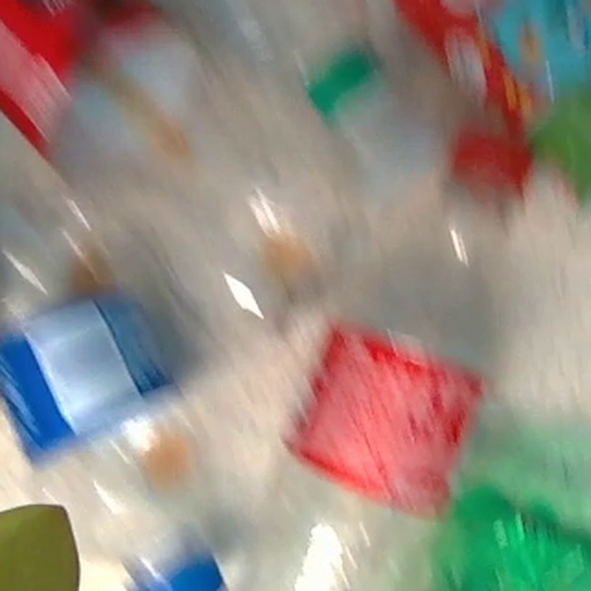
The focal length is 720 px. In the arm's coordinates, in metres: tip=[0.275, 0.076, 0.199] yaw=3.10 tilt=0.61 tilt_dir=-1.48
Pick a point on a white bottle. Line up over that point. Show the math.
White bottle: pixel (361, 488)
Going straight down, the gripper lands at: (404, 447)
Gap right in the image ≈ -0.013 m
Gap up in the image ≈ -0.013 m
Image right, in the arm's axes = (cos(yaw), sin(yaw)) = (cos(3.10), sin(3.10)) = (-0.999, 0.042)
Image up, in the arm's axes = (-sin(yaw), cos(yaw)) = (-0.042, -0.999)
Move = gap right * image right + gap up * image up = -0.013 * (-0.999, 0.042) + (-0.013) * (-0.042, -0.999) = (0.014, 0.012) m
New position = tip + move = (0.275, 0.076) + (0.014, 0.012) = (0.289, 0.088) m
Length of the move = sqrt(0.014^2 + 0.012^2) = 0.018 m
Already lined up (within 0.02 m)? 0.018 < 0.02, so yes
